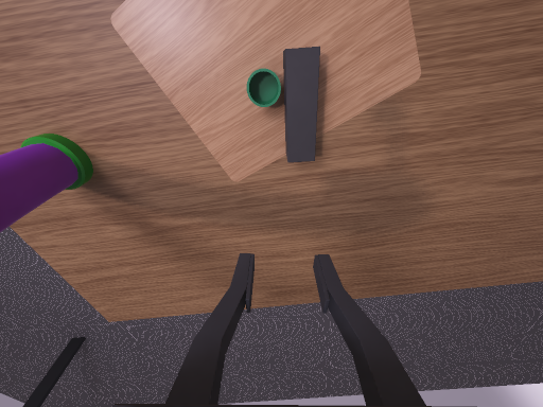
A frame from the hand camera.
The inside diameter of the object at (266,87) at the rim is 0.04 metres.
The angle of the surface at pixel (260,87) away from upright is 90 degrees.
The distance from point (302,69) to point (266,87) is 0.06 metres.
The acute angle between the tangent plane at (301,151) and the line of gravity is 90 degrees.
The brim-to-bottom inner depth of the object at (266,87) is 0.03 metres.
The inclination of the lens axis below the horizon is 57 degrees.
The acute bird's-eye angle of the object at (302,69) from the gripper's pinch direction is 85 degrees.
